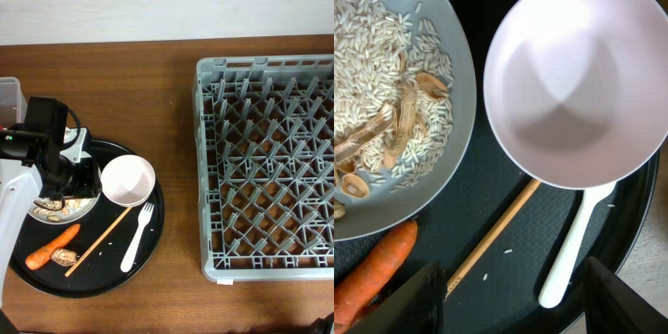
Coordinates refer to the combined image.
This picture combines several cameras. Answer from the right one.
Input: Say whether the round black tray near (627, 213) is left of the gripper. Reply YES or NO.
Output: NO
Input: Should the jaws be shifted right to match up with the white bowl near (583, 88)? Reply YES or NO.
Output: YES
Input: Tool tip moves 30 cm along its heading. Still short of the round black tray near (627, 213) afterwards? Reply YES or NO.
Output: NO
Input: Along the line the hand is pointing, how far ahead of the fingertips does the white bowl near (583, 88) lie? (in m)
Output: 0.153 m
